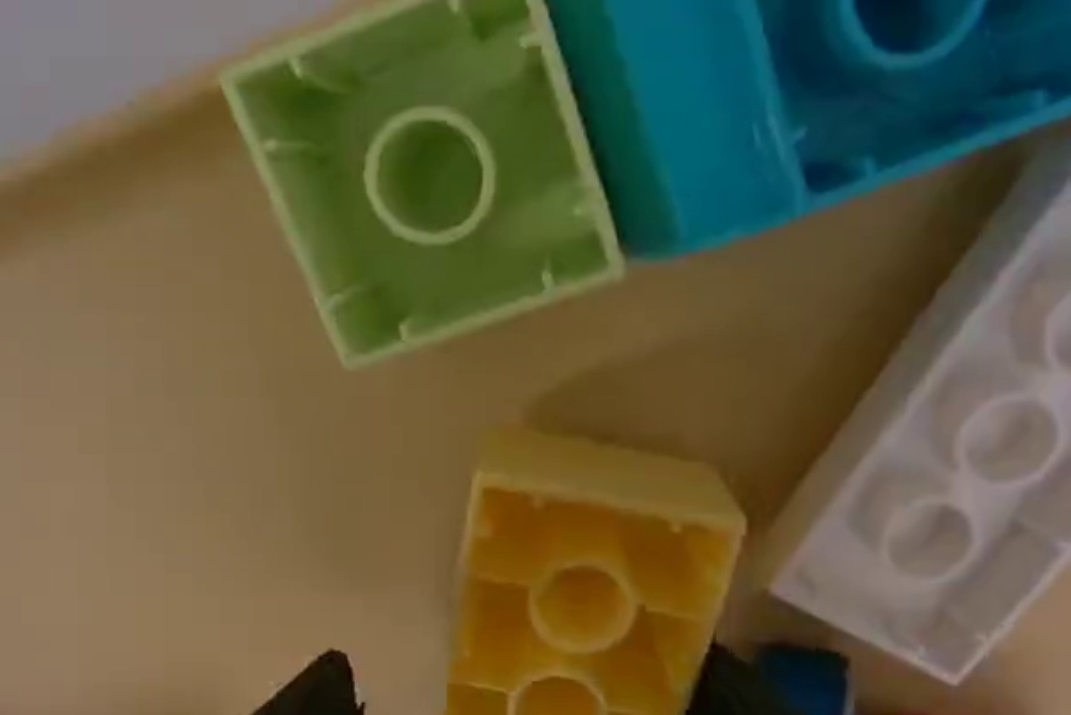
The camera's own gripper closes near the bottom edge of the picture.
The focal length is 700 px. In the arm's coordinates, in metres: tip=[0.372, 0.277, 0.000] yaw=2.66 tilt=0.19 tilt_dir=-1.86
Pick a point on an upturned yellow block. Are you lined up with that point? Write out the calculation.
Upturned yellow block: pixel (584, 607)
Where the gripper would land: (522, 683)
Gap right in the image ≈ 0.008 m
Gap up in the image ≈ 0.013 m
Image right, in the arm's axes = (cos(yaw), sin(yaw)) = (cos(2.66), sin(2.66)) = (-0.886, 0.463)
Image up, in the arm's axes = (-sin(yaw), cos(yaw)) = (-0.463, -0.886)
Move = gap right · image right + gap up · image up = 0.008 · (-0.886, 0.463) + 0.013 · (-0.463, -0.886) = (-0.013, -0.008) m
New position = tip + move = (0.372, 0.277) + (-0.013, -0.008) = (0.359, 0.269) m
Distance to move = √((-0.013)² + (-0.008)²) = 0.015 m
Lined up (within 0.02 m)? 0.015 < 0.02, so yes
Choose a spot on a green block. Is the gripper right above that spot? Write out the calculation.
Green block: pixel (429, 178)
Where the gripper would land: (522, 683)
Gap right in the image ≈ -0.010 m
Gap up in the image ≈ 0.065 m
Image right, in the arm's axes = (cos(yaw), sin(yaw)) = (cos(2.66), sin(2.66)) = (-0.886, 0.463)
Image up, in the arm's axes = (-sin(yaw), cos(yaw)) = (-0.463, -0.886)
Move = gap right · image right + gap up · image up = -0.010 · (-0.886, 0.463) + 0.065 · (-0.463, -0.886) = (-0.021, -0.062) m
New position = tip + move = (0.372, 0.277) + (-0.021, -0.062) = (0.351, 0.215) m
Distance to move = √((-0.021)² + (-0.062)²) = 0.065 m
Lined up (within 0.02 m)? 0.065 ≥ 0.02, so no
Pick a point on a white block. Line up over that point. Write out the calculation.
White block: pixel (965, 478)
Where the gripper would land: (522, 683)
Gap right in the image ≈ 0.057 m
Gap up in the image ≈ 0.029 m
Image right, in the arm's axes = (cos(yaw), sin(yaw)) = (cos(2.66), sin(2.66)) = (-0.886, 0.463)
Image up, in the arm's axes = (-sin(yaw), cos(yaw)) = (-0.463, -0.886)
Move = gap right · image right + gap up · image up = 0.057 · (-0.886, 0.463) + 0.029 · (-0.463, -0.886) = (-0.064, 0.001) m
New position = tip + move = (0.372, 0.277) + (-0.064, 0.001) = (0.308, 0.278) m
Distance to move = √((-0.064)² + 0.001²) = 0.064 m
Lined up already (within 0.02 m)? 0.064 ≥ 0.02, so no
